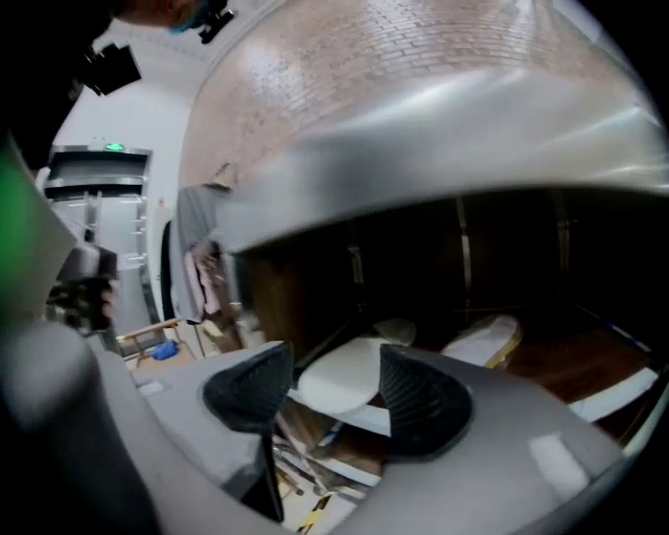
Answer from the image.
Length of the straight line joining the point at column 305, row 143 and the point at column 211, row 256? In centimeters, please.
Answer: 28.2 cm
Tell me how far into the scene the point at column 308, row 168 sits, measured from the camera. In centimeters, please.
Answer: 10.8 cm
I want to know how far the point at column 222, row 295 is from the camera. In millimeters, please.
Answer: 293 mm
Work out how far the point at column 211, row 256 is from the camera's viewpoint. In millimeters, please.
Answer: 264 mm
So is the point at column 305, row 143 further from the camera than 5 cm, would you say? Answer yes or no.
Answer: yes
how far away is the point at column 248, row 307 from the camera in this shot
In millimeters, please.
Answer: 212 mm
